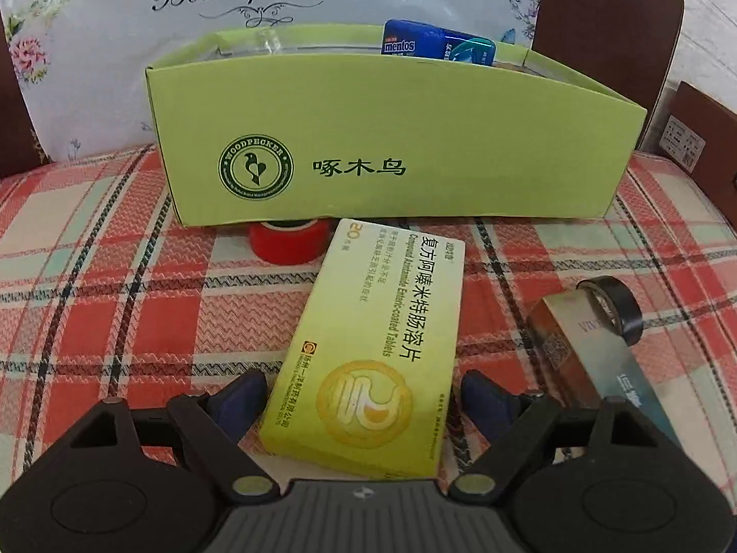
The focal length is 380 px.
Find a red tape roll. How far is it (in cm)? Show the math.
Pixel: (289, 242)
Edges: (290, 222), (293, 265)
Size in the image = sqrt((293 - 290)**2 + (265 - 222)**2) = 43 px
Actual size ~ 2.3 cm
Depth = focal length * actual size / size in the image = 380 * 2.3 / 43 = 20.3 cm
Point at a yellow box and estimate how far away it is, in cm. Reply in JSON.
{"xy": [373, 361], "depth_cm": 13.9}
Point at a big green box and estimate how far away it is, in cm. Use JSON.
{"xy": [394, 153], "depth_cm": 17.4}
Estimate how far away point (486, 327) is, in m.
0.182
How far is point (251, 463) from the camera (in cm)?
6.7
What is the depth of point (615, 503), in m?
0.046
